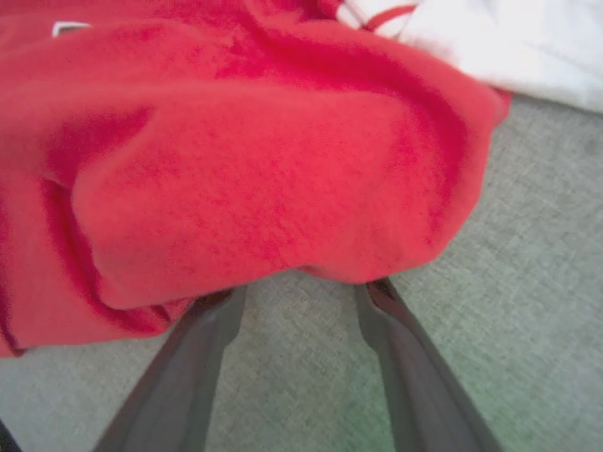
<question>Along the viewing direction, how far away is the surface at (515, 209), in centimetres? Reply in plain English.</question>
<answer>It's 9.0 centimeters away.</answer>
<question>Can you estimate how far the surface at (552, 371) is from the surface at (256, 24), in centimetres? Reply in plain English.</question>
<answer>My estimate is 13.6 centimeters.</answer>
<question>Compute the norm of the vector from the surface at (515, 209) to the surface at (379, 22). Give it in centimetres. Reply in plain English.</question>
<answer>approx 6.9 centimeters</answer>
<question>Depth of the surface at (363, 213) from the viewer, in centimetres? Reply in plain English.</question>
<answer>It's about 8.8 centimeters away.</answer>
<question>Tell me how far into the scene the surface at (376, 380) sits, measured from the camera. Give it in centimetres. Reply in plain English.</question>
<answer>I'd say 9.1 centimeters.</answer>
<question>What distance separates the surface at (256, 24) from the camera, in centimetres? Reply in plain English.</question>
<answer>I'd estimate 10.3 centimeters.</answer>
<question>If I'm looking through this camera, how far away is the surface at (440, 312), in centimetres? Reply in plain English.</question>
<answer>Around 8.8 centimeters.</answer>
